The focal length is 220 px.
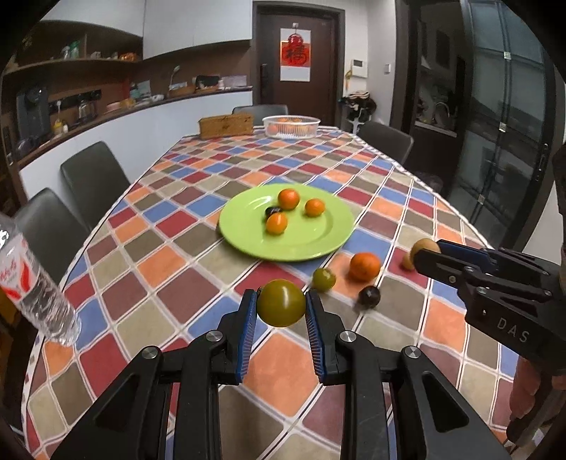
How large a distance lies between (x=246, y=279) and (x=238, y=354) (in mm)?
207

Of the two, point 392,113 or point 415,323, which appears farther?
point 392,113

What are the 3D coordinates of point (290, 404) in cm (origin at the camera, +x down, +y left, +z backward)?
(14.8, -0.9, -15.6)

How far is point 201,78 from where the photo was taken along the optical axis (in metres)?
1.591

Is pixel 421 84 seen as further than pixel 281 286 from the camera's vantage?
Yes

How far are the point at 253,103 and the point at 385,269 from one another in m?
2.058

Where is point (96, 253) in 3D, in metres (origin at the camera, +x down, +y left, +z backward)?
(0.024, 0.352, -0.305)

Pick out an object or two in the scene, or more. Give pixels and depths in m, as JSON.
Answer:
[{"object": "smaller green tomato", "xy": [323, 279], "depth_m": 0.248}, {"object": "green plate", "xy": [311, 244], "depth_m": 0.312}, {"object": "dark plum", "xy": [369, 297], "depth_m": 0.227}, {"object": "mandarin", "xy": [365, 266], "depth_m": 0.252}]

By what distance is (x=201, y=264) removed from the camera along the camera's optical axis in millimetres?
294

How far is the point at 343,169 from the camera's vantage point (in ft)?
1.907

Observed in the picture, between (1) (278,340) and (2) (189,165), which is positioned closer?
(1) (278,340)

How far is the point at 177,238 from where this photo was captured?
1.109 ft

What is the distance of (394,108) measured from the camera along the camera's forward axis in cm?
150.9

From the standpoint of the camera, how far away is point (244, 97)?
5.394 feet

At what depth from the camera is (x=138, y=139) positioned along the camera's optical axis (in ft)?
4.038

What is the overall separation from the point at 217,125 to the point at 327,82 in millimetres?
1882

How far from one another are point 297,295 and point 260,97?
2456mm

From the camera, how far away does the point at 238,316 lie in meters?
0.093
